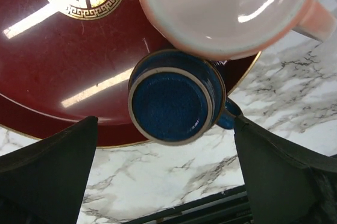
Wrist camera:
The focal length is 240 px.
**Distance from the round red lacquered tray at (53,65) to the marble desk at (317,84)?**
Roughly 253 mm.

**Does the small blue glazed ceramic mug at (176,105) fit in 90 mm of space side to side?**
Yes.

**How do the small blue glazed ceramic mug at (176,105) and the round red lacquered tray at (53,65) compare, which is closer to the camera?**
The small blue glazed ceramic mug.

